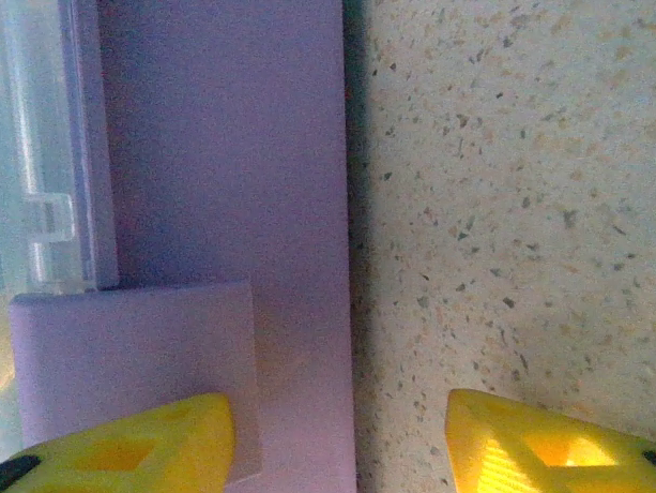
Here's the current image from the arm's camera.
Query: How far is the spot at pixel x=573, y=367 from me, looking through this camera, in cm? Just the number.
Result: 8.2
Query: Tell me the distance between the camera and the spot at pixel x=581, y=476. (in cm) Just the number.
Result: 5.6
Query: what is distance of the spot at pixel x=132, y=271 to the camera
(in cm) Just the number.
Result: 9.9
Query: Estimate how far from the lens the spot at pixel x=395, y=303 is. (in cm) Just the number.
Result: 12.8
Query: What's the straight distance from the spot at pixel x=377, y=106 over to the spot at pixel x=208, y=457, in cm? Just the number.
Result: 10.4
Query: Compute the depth of the spot at pixel x=377, y=106 in camera coordinates. (in cm) Just the number.
Result: 12.9
Query: How far does the spot at pixel x=208, y=457 lie from the point of view of this shot, in cm? Just the number.
Result: 7.8
Query: Would you say the spot at pixel x=19, y=71 lies more than 20 cm from where the camera is?
Result: No
